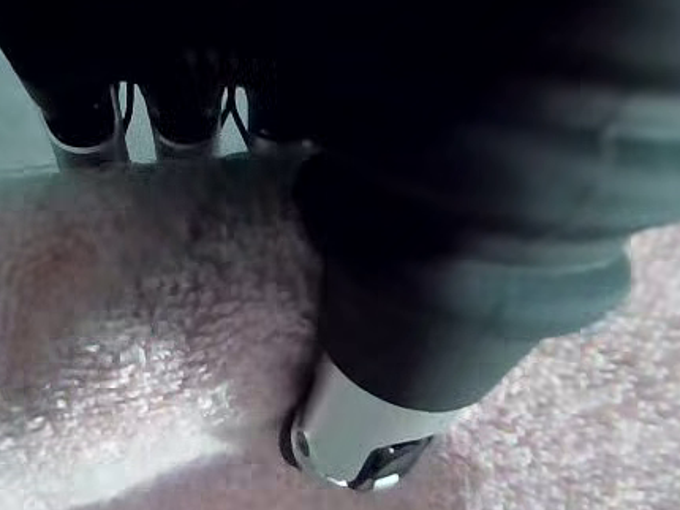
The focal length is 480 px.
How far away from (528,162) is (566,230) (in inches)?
0.59

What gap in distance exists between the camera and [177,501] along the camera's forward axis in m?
0.122

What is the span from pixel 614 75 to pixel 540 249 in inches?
1.02

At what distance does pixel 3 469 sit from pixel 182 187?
69 millimetres

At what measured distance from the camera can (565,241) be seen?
0.074m

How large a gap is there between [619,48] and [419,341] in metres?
0.048

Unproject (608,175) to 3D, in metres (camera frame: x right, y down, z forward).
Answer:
(0.034, -0.010, 0.066)

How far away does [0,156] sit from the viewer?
0.149 metres

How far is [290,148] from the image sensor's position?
0.107 meters

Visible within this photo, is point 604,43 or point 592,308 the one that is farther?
point 592,308

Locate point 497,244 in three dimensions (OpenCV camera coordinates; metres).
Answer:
(0.022, -0.001, 0.071)

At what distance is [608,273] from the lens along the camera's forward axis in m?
0.086

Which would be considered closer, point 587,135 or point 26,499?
point 587,135

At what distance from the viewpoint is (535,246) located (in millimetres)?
73

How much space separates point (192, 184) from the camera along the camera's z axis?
0.105m

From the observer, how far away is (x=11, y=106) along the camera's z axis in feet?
0.491

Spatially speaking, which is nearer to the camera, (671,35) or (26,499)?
(671,35)

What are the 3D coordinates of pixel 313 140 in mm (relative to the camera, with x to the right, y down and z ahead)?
(-5, -19, 82)

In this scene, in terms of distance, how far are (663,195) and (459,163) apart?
0.029 m

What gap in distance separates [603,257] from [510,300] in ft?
0.053

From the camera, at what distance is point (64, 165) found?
106 mm
